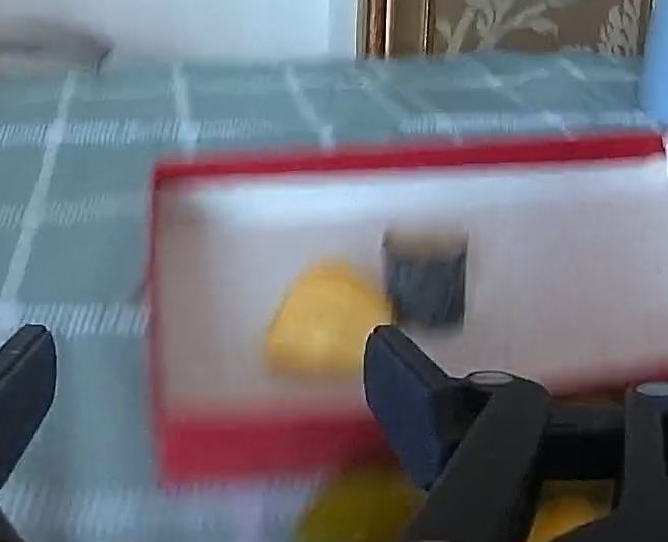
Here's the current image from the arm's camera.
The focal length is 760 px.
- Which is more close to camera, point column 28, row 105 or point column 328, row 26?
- point column 28, row 105
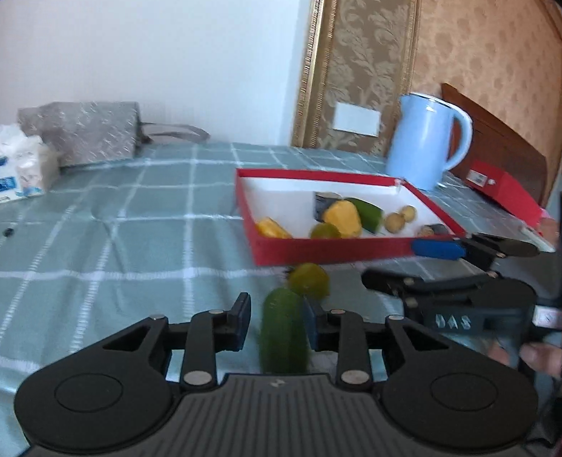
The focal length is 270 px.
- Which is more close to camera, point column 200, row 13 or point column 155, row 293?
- point column 155, row 293
